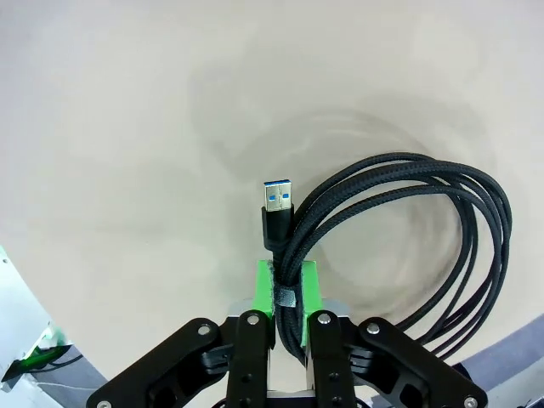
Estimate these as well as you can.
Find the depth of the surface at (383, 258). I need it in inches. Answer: I'd estimate 7.5 in.
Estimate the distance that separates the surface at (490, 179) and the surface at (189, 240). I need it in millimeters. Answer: They're about 179 mm apart.
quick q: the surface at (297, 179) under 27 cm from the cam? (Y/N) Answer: Y
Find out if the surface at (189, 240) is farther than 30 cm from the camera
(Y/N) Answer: N
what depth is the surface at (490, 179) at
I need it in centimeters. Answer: 13.8 cm or so.
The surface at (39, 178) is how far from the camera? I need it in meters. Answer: It's roughly 0.163 m from the lens.
